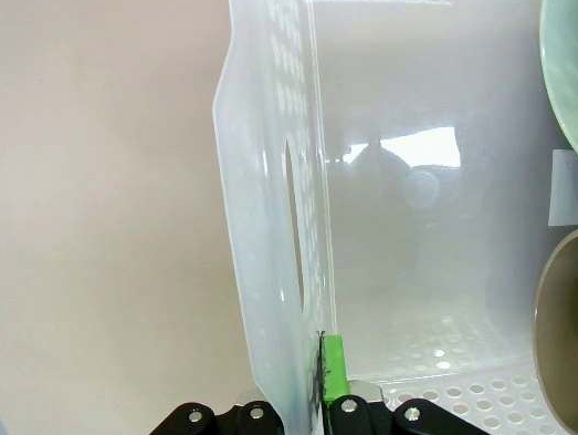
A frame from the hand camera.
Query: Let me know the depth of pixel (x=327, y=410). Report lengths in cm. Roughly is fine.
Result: Somewhere near 10 centimetres.
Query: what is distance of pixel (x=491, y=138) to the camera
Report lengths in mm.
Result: It's 186 millimetres away.
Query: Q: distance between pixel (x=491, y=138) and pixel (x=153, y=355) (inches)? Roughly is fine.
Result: Close to 10 inches.
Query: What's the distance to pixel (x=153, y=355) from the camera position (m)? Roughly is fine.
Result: I'd estimate 0.25 metres.
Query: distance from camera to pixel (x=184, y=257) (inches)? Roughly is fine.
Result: About 9 inches.
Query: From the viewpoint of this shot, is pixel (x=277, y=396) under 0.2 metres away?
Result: Yes
